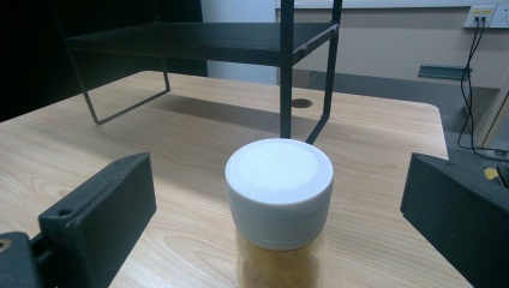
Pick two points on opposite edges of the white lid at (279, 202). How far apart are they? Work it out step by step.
Physical size ≈ 6.4 cm
Edge pixels: (279, 138), (279, 249)
Size in pixels = 249 - 138 = 111 px
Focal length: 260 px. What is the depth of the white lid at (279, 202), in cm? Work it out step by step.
Depth = focal length · physical size / size in pixels = 260 · 6.4 / 111 = 15.0 cm
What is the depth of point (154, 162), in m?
0.498
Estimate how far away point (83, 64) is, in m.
1.046
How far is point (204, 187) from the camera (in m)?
0.428
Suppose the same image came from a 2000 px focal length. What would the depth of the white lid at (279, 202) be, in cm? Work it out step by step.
Depth = focal length · physical size / size in pixels = 2000 · 6.4 / 111 = 115.3 cm
